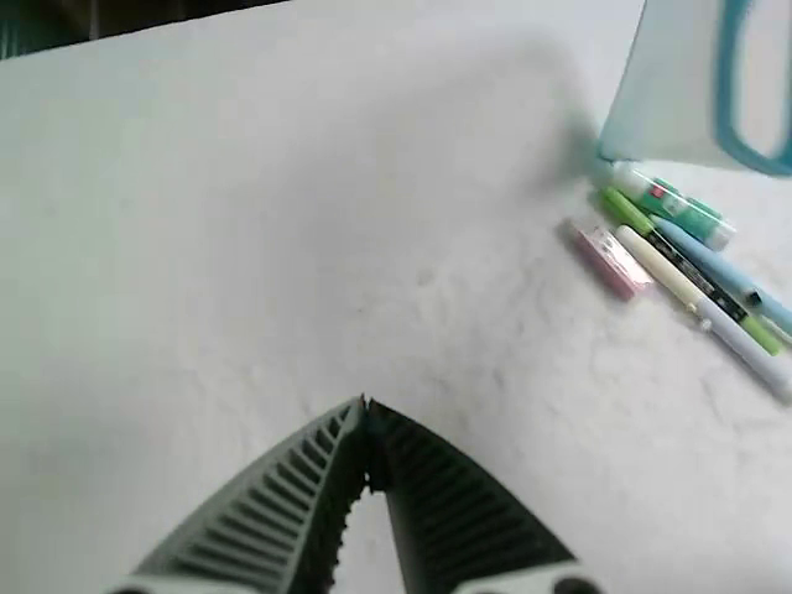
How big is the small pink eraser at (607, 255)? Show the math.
Physical size ≈ 6.0 cm
Endpoints: (575, 220), (639, 291)
Size in the image = sqrt((639 - 575)^2 + (291 - 220)^2) = 96 px
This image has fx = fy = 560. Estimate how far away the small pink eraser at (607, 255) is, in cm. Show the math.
Depth = focal length * physical size / size in the image = 560 * 6.0 / 96 = 35.0 cm
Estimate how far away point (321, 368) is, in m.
0.34
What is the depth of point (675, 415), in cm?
32.0
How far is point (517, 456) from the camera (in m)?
0.32
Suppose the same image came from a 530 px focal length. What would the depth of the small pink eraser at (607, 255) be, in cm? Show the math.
Depth = focal length * physical size / size in the image = 530 * 6.0 / 96 = 33.1 cm
